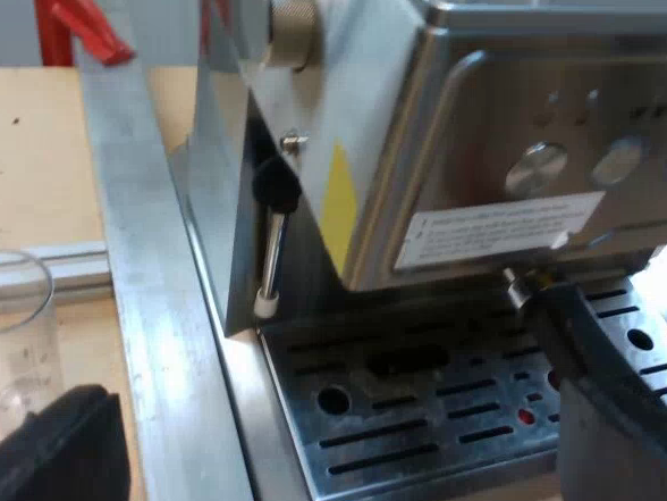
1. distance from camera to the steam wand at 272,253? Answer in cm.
35 centimeters
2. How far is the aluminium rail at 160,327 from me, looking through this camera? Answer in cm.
41 centimeters
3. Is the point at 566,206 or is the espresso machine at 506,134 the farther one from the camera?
the point at 566,206
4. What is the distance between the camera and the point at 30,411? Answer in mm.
379 millimeters
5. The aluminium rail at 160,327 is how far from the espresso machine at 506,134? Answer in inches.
11 inches
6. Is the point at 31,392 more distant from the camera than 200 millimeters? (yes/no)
yes
